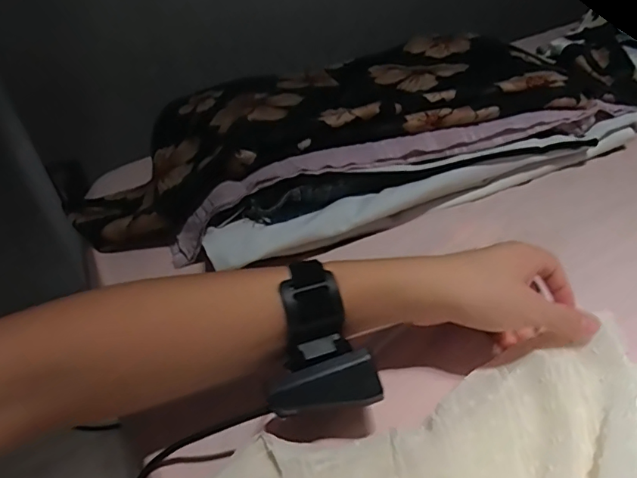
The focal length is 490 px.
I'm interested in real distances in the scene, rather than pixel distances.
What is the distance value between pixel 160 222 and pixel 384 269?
29.3cm

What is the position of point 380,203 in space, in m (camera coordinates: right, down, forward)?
(0.065, -0.037, 0.512)

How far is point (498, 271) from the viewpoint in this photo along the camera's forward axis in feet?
1.089

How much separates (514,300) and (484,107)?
0.971 ft

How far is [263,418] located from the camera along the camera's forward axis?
13.82 inches

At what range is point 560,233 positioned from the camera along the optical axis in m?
0.484

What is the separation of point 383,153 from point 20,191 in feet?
2.869

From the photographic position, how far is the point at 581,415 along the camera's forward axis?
0.320 meters

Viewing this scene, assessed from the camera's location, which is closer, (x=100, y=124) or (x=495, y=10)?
(x=100, y=124)

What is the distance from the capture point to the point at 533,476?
0.975 feet

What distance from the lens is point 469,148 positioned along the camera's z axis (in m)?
0.537

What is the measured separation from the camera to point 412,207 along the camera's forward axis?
1.747 feet

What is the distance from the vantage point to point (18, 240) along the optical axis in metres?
1.159

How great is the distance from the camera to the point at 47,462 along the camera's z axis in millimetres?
958

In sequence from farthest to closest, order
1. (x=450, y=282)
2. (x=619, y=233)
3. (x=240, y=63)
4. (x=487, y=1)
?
(x=487, y=1) > (x=240, y=63) > (x=619, y=233) > (x=450, y=282)

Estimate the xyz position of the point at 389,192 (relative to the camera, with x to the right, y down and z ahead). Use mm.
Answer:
(74, -49, 520)

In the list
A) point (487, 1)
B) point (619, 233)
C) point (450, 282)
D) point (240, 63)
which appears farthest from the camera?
point (487, 1)

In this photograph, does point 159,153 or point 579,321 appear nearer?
point 579,321

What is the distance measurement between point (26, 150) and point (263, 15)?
60.9cm

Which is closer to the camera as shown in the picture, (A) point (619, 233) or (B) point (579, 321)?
(B) point (579, 321)

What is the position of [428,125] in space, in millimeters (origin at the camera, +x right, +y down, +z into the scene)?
(119, -122, 535)

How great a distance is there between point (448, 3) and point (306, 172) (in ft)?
3.690

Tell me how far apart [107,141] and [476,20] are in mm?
1056
